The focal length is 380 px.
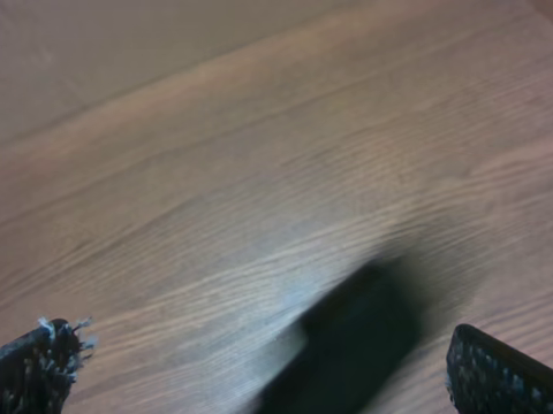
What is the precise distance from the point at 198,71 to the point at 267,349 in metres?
0.472

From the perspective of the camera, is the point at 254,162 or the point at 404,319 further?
the point at 254,162

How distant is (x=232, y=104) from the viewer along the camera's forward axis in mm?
601

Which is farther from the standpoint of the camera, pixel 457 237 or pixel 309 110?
pixel 309 110

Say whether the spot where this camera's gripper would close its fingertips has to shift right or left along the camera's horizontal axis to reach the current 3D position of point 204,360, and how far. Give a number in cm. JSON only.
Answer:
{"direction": "left", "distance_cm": 8.2}

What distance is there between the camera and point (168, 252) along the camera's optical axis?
0.500 metres

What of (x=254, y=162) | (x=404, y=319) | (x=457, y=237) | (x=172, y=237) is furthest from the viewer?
(x=254, y=162)

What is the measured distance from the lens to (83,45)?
1.830 feet

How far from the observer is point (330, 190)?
19.96 inches

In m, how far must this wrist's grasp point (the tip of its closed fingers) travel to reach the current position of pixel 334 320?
0.357

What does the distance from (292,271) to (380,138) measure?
0.753 ft

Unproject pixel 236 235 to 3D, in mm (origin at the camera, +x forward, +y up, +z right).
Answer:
(497, -37, -53)

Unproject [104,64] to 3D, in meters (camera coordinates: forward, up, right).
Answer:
(0.596, 0.231, -0.280)

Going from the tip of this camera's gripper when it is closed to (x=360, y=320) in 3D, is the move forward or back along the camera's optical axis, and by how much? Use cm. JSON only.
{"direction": "forward", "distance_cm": 33.3}

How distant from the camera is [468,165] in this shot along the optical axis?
494mm

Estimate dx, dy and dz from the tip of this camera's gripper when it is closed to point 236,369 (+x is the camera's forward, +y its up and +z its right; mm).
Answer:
(328, -151, -43)

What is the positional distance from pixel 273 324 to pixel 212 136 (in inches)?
11.81

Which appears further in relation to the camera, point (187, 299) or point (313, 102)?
point (313, 102)

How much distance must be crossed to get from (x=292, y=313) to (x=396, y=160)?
0.249m

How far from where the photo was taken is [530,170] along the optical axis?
478mm

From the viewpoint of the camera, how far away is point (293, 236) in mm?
485

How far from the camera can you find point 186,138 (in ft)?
1.912

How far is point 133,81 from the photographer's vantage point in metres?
0.638

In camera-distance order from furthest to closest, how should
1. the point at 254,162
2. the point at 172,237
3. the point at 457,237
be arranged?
the point at 254,162 > the point at 172,237 > the point at 457,237

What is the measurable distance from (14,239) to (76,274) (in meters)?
0.132

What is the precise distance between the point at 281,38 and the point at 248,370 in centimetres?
53.5

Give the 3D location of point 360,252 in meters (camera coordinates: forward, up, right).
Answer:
(0.463, -0.056, 0.102)
